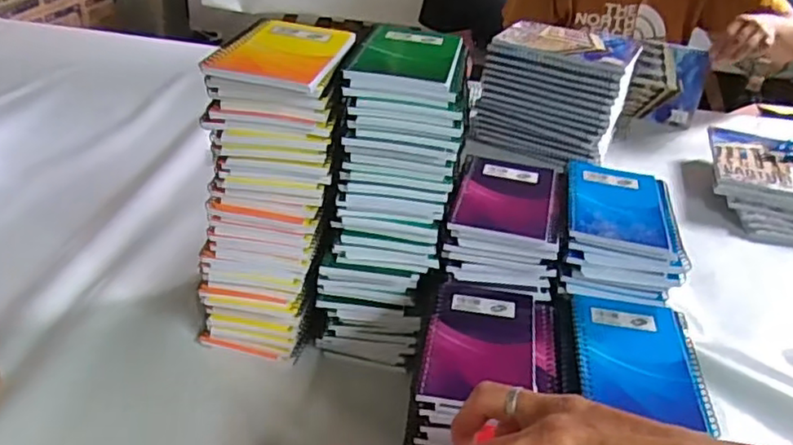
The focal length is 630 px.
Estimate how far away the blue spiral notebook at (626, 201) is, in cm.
55.8
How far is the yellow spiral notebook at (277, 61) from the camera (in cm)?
48.7
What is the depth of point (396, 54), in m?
0.510
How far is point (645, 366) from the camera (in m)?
0.474
